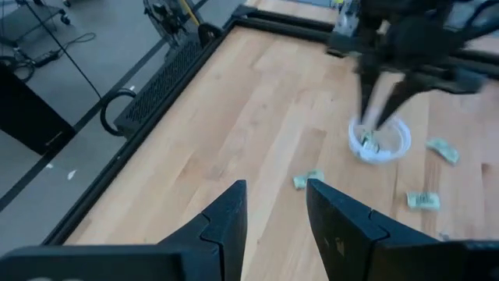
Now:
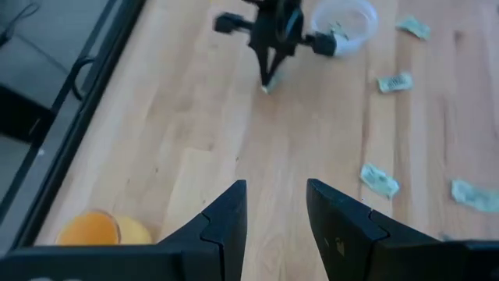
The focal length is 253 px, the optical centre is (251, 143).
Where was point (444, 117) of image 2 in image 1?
hidden
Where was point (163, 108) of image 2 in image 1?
[195, 172]
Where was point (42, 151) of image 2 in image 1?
[51, 165]
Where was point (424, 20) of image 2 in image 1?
[453, 145]
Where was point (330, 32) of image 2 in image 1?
[364, 138]
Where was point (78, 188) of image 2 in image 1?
[92, 235]
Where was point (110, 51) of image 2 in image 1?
[159, 106]
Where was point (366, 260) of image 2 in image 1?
on the gripper
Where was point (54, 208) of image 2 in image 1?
hidden
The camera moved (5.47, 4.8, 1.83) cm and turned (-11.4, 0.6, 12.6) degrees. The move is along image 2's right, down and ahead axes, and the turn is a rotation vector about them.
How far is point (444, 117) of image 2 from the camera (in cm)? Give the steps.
In image 1: hidden, so can't triangulate
Estimated depth ≈ 39.1 cm
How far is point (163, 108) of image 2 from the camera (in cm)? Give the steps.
In image 1: (195, 172)
Lens distortion: small
With the camera's turn undone = (195, 172) rotated by (11.4, -0.6, -12.6) degrees = (195, 134)
Parallax in x = 195 - 163 = 32 px
Pixels from centre = 195 - 251 = -56 px
Depth = (focal length · move right - pixels from centre · move ahead) / parallax = (253 · 5.47 - (-56) · 1.83) / 32 = (1383.91 - (-102.48)) / 32 = 1486.39 / 32 = 46.4 cm
